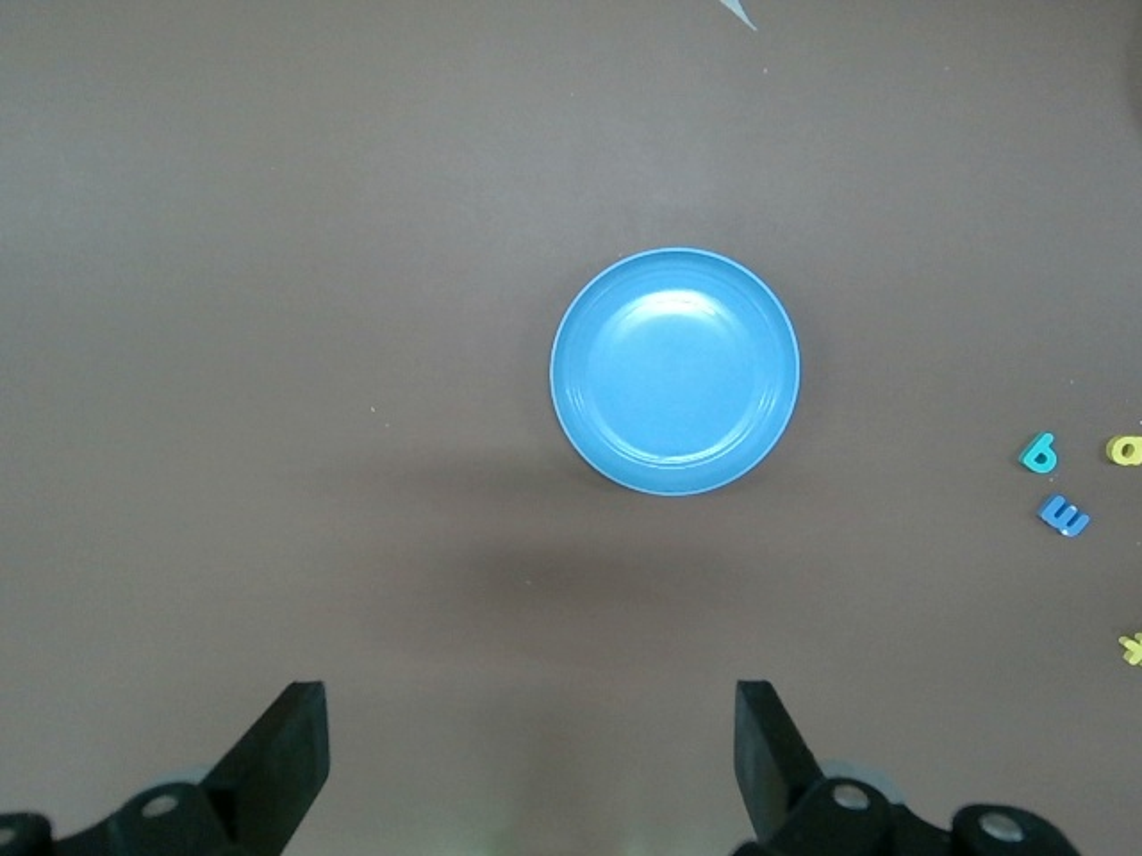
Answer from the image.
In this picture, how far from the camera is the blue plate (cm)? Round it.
56 centimetres

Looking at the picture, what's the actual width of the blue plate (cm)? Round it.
19 centimetres

